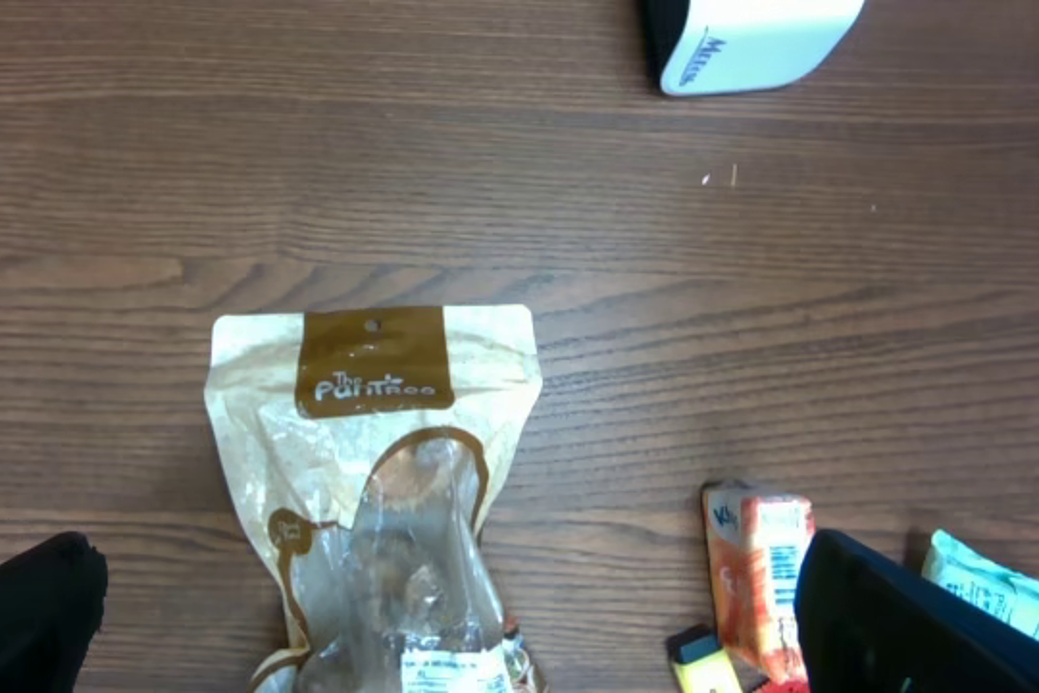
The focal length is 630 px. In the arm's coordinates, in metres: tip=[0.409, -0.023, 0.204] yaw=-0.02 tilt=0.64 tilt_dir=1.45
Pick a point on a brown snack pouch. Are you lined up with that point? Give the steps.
Brown snack pouch: pixel (368, 403)
Spot straight below the gripper: (396, 497)
Offset right in the image ≈ -0.013 m
Offset up in the image ≈ 0.041 m
Image right, in the arm's axes = (cos(yaw), sin(yaw)) = (cos(-0.02), sin(-0.02)) = (1.000, -0.020)
Image up, in the arm's axes = (-sin(yaw), cos(yaw)) = (0.020, 1.000)
Move = offset right * image right + offset up * image up = -0.013 * (1.000, -0.020) + 0.041 * (0.020, 1.000) = (-0.012, 0.041) m
New position = tip + move = (0.409, -0.023) + (-0.012, 0.041) = (0.397, 0.018) m
Distance to move = sqrt((-0.012)^2 + 0.041^2) = 0.043 m
Lined up (within 0.02 m)? 0.043 >= 0.02, so no
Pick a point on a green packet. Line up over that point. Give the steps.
Green packet: pixel (1005, 593)
Spot straight below the gripper: (396, 497)
Offset right in the image ≈ 0.280 m
Offset up in the image ≈ -0.040 m
Image right, in the arm's axes = (cos(yaw), sin(yaw)) = (cos(-0.02), sin(-0.02)) = (1.000, -0.020)
Image up, in the arm's axes = (-sin(yaw), cos(yaw)) = (0.020, 1.000)
Move = offset right * image right + offset up * image up = 0.280 * (1.000, -0.020) + (-0.040) * (0.020, 1.000) = (0.279, -0.046) m
New position = tip + move = (0.409, -0.023) + (0.279, -0.046) = (0.688, -0.069) m
Distance to move = sqrt(0.279^2 + (-0.046)^2) = 0.283 m
Lined up to begin with (within 0.02 m)? 0.283 >= 0.02, so no
